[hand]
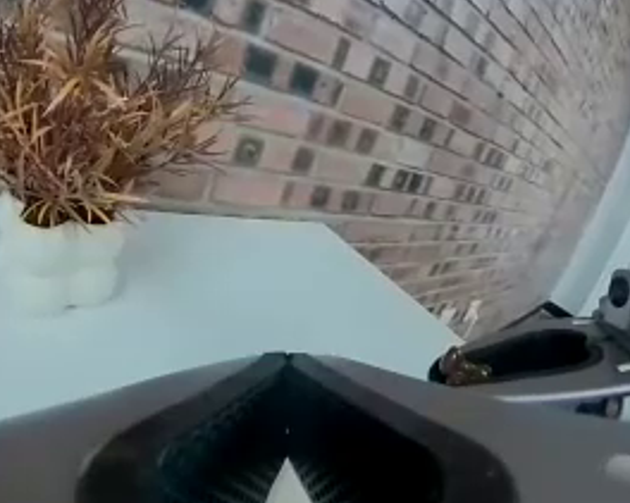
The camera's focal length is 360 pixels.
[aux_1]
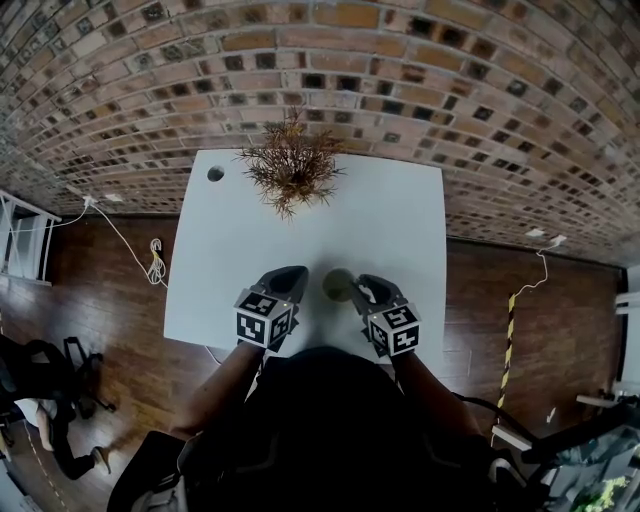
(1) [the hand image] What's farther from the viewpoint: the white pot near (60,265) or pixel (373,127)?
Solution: Pixel (373,127).
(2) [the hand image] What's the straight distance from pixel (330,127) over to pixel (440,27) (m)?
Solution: 0.301 metres.
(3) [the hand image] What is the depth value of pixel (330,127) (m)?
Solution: 0.556 metres.
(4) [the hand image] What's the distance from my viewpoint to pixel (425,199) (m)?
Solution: 0.841 metres.
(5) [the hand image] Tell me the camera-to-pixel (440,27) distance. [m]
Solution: 0.576 metres.
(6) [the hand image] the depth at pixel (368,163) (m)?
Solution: 0.656 metres.
